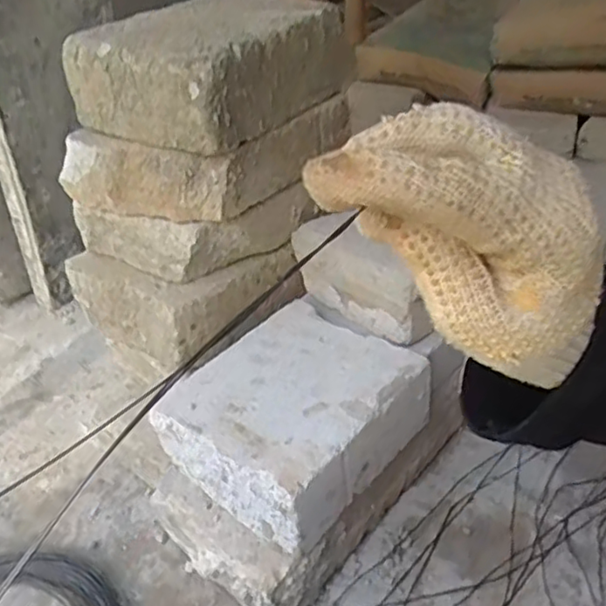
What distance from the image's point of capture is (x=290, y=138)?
2.435 feet

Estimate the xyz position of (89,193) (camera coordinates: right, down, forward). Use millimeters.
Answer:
(-242, -124, 737)

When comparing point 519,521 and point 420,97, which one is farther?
point 420,97

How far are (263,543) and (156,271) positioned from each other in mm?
327

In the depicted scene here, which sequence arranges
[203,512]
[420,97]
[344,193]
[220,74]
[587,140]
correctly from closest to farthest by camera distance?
[344,193]
[220,74]
[203,512]
[587,140]
[420,97]

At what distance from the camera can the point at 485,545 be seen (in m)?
0.71

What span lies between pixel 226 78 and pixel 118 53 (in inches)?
4.59

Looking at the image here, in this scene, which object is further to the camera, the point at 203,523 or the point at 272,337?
the point at 272,337

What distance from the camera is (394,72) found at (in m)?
1.64

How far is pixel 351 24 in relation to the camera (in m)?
2.46

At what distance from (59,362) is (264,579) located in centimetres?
60.7

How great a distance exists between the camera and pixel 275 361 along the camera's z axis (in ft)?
2.35

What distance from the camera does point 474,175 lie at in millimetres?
210

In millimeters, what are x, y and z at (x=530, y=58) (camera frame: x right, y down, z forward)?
(473, -508, 1353)

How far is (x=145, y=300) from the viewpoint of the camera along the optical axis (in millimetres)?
746

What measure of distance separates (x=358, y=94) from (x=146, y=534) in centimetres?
126.4

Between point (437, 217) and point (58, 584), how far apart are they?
0.69 m

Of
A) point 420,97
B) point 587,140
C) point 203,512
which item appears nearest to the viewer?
point 203,512

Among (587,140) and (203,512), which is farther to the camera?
(587,140)

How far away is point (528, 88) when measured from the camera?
1.38m

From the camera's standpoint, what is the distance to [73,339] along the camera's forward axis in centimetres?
110.8

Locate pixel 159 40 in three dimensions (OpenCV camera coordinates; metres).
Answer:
(-0.144, -0.263, 0.655)

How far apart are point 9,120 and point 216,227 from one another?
0.49 m
